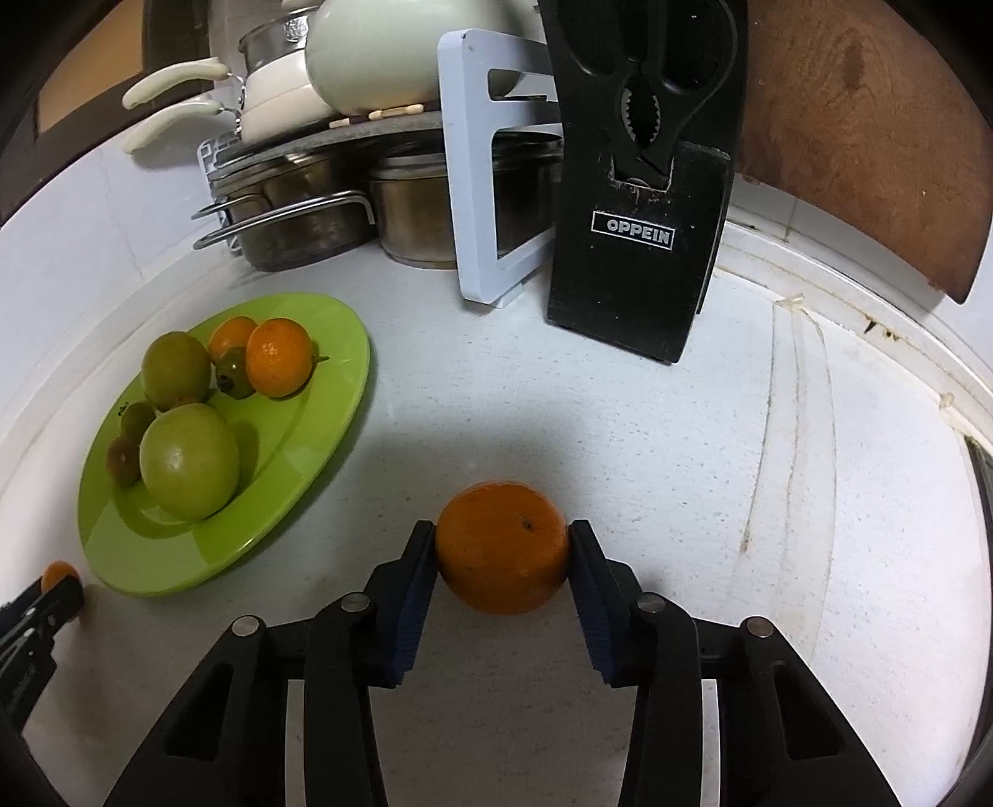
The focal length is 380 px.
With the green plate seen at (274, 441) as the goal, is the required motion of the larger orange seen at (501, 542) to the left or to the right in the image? left
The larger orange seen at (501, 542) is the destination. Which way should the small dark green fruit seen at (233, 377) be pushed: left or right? right
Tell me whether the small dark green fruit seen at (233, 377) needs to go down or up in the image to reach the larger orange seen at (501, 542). down
